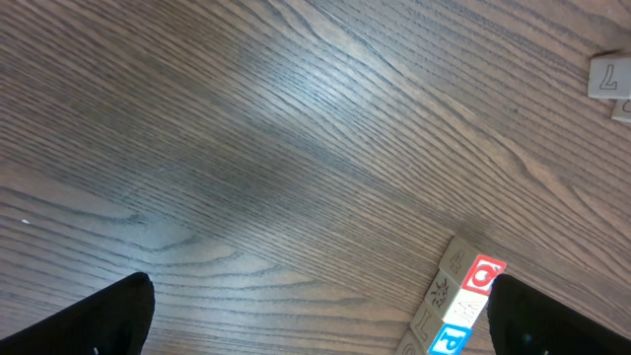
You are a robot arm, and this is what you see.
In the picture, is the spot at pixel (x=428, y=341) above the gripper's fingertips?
no

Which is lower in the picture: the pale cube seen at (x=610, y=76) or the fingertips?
the fingertips

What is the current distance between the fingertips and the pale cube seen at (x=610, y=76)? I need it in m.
0.273 metres

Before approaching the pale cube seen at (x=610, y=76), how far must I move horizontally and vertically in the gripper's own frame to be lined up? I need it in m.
0.212 metres to the right, then 0.038 metres up

